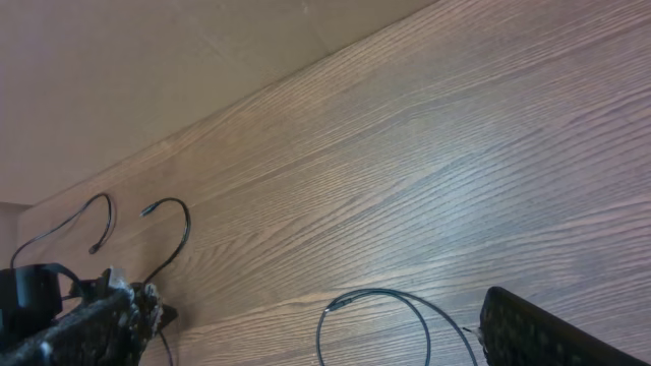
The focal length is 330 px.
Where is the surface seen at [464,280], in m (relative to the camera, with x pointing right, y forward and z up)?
(0.187, 0.433, -0.130)

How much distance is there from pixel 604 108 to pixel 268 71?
1.614ft

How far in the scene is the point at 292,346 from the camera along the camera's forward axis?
49.9 centimetres

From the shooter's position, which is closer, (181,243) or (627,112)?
(627,112)

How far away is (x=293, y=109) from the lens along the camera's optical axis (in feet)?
1.918

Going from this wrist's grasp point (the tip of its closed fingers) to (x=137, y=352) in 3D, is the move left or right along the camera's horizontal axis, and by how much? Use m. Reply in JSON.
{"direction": "left", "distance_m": 0.050}

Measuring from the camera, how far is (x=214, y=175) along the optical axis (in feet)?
2.034

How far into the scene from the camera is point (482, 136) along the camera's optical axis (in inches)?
18.09

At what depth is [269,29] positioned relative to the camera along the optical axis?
49.7 cm

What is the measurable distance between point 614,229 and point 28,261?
1.117 m

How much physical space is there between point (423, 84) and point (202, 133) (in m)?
0.421

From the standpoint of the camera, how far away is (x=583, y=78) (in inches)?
16.83

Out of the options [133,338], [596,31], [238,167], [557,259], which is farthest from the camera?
[238,167]

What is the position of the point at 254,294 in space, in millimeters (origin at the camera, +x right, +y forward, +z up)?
(-111, 540, -185)

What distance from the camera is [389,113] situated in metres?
0.517

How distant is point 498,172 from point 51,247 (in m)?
0.932

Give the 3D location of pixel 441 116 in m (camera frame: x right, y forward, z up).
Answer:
(0.177, 0.486, 0.096)

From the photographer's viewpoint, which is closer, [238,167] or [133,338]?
[133,338]

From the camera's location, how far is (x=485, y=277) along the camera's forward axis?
42.4 centimetres

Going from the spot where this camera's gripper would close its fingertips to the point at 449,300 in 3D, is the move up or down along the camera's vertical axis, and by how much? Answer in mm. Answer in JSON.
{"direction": "down", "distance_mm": 123}

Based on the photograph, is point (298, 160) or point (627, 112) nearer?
point (627, 112)

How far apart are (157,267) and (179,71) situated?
36.5cm

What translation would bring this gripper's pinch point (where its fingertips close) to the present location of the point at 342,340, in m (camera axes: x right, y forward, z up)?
(0.029, 0.380, -0.194)

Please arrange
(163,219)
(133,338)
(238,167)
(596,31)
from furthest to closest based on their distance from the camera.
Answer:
(163,219)
(238,167)
(596,31)
(133,338)

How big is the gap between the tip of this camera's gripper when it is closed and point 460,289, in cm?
39.8

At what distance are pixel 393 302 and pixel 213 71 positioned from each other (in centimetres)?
45.7

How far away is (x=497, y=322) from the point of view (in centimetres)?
8.6
